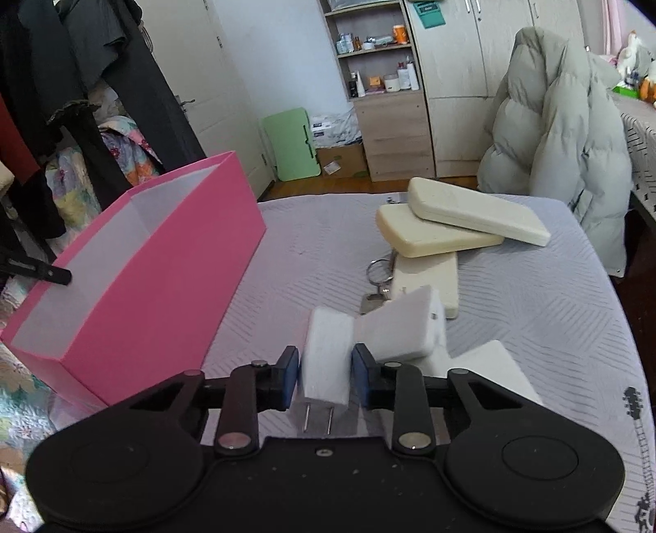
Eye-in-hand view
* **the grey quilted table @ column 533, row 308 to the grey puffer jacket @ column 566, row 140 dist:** 552 millimetres.
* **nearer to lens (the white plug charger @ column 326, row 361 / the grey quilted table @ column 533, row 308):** The white plug charger.
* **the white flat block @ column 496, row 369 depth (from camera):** 143 millimetres.
